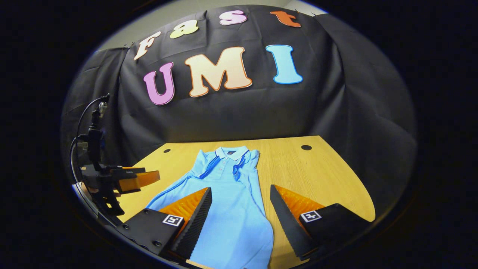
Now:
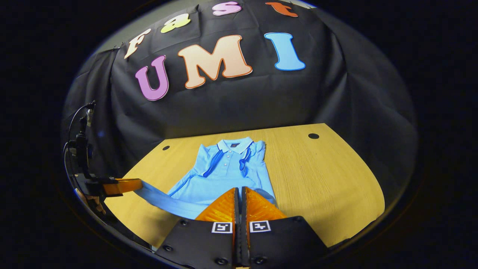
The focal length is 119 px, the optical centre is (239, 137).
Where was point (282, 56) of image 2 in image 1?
[280, 70]
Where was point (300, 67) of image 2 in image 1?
[297, 80]
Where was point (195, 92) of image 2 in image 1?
[199, 100]
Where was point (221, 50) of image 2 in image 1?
[224, 61]
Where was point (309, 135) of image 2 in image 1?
[302, 146]
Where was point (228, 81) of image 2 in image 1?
[229, 92]
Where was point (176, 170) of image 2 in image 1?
[175, 171]
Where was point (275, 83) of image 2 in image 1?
[273, 96]
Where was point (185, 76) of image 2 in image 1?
[190, 84]
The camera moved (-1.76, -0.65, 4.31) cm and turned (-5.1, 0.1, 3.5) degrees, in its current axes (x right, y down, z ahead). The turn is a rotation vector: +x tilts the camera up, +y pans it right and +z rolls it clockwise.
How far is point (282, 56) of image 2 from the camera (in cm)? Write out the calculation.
Same point in image 1: (280, 70)
Lens distortion: too large to triangulate
Estimated depth ≈ 43.8 cm
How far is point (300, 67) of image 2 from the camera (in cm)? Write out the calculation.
Same point in image 1: (297, 80)
Lens distortion: too large to triangulate
Estimated depth ≈ 45.3 cm
